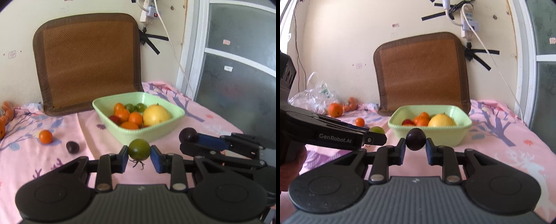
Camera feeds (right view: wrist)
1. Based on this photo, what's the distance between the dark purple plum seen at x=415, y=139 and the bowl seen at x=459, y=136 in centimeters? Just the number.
13.5
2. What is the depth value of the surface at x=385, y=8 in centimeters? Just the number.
46.1
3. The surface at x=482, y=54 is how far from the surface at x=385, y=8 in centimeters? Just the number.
49.2
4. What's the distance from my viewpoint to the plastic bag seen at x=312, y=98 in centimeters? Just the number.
50.5
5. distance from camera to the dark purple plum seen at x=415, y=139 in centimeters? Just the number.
13.6
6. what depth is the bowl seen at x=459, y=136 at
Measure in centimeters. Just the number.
23.8
